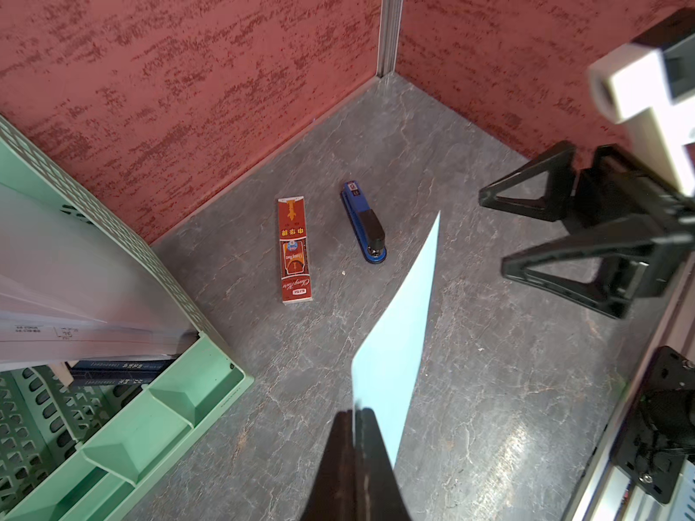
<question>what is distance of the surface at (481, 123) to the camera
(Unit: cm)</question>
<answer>67.3 centimeters.</answer>
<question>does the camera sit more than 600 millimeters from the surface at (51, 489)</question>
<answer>Nope.</answer>
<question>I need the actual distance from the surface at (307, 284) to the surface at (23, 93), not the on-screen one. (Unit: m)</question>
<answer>0.389 meters.</answer>
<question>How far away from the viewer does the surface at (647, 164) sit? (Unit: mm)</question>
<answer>194 millimeters.</answer>
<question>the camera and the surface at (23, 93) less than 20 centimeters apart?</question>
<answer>Nope.</answer>
